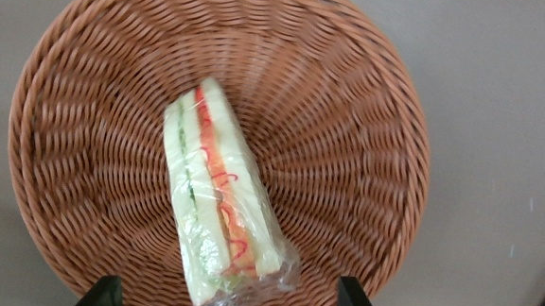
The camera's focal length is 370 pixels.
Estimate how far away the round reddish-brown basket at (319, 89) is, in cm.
25.2
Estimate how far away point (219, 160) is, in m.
0.223
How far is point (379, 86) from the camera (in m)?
0.241
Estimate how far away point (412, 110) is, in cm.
23.4
